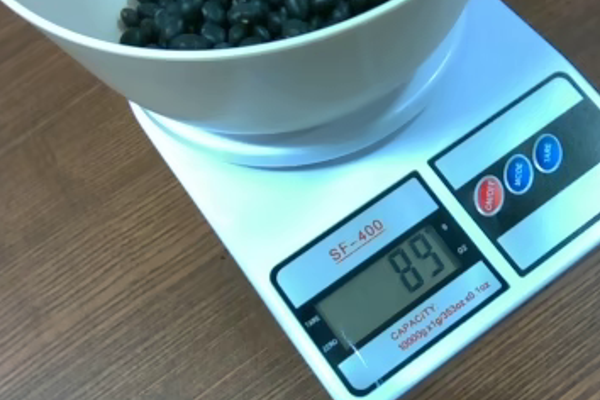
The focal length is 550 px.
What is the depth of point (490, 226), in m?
0.20
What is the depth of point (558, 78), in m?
0.21
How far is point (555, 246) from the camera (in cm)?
20.0
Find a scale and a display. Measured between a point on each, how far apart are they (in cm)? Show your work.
Scale: pixel (399, 217), depth ≈ 20.2 cm
Display: pixel (411, 270), depth ≈ 19.8 cm
Offset across the image ≈ 2.0 cm
Depth offset = 20.2 − 19.8 = 0.4 cm
Total distance = √(offset across the image² + depth offset²) = √(2.0² + 0.4²) = 2.0 cm
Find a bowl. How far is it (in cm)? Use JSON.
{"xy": [275, 87], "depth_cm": 14.5}
